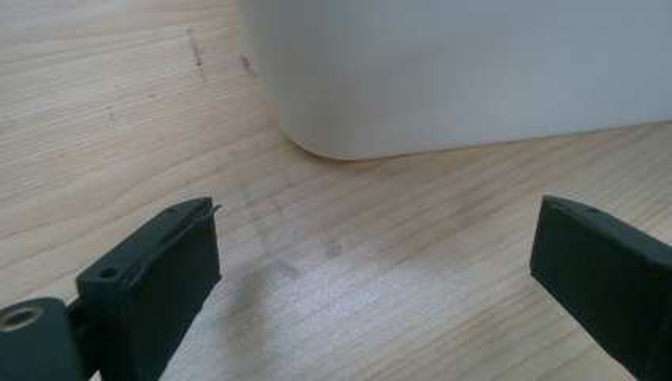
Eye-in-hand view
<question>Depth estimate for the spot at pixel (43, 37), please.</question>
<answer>The depth is 17.4 centimeters.</answer>
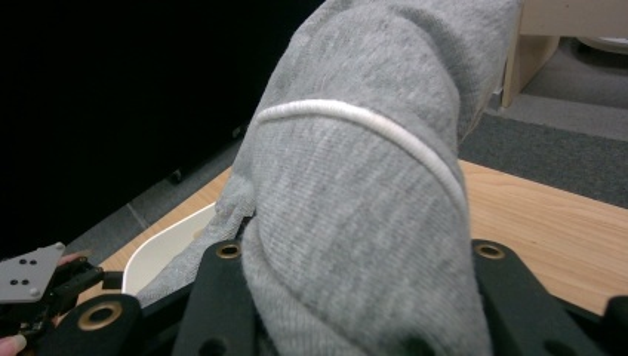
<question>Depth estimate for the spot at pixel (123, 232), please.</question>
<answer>The depth is 138.9 centimeters.</answer>
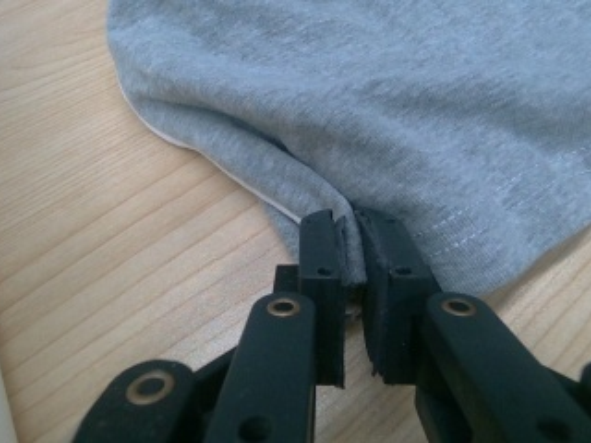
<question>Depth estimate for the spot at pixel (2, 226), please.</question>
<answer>The depth is 14.2 centimeters.</answer>
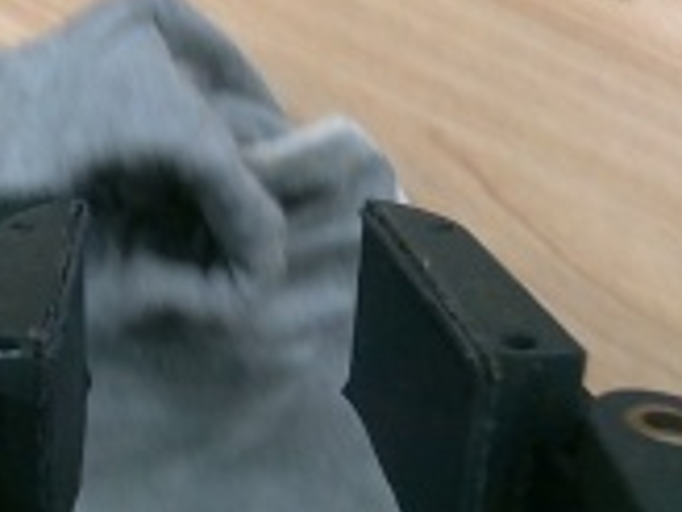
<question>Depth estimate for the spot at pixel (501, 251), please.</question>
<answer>The depth is 18.5 centimeters.</answer>
